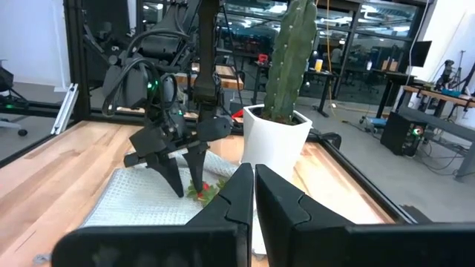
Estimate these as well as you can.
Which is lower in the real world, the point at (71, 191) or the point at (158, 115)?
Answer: The point at (71, 191).
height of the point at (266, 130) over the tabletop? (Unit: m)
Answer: 0.118 m.
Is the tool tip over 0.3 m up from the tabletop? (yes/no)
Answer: No.
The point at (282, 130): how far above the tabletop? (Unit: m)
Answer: 0.123 m.
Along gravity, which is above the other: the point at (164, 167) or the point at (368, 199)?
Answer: The point at (164, 167).
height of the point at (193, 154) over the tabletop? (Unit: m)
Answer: 0.092 m.
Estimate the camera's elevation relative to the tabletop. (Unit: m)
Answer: 0.275 m.
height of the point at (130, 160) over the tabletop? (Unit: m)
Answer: 0.061 m.
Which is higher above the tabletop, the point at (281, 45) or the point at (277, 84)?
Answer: The point at (281, 45).
